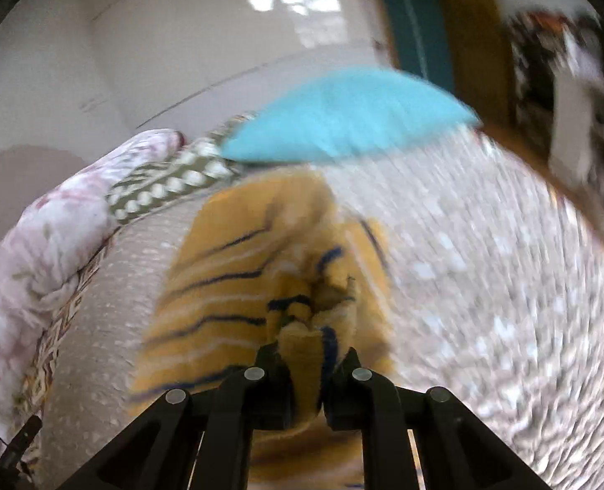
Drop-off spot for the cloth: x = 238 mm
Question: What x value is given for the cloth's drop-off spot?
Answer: 238 mm

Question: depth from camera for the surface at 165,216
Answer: 51.2 cm

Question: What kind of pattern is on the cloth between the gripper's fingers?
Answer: Dark and pale stripes

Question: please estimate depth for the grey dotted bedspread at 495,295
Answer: 17.0 cm

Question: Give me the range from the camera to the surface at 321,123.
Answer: 37.0 cm

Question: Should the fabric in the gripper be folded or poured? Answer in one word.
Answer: Folded

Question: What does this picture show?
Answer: A black gripper is holding a piece of striped cloth over a bed with pillows and bedding on it.

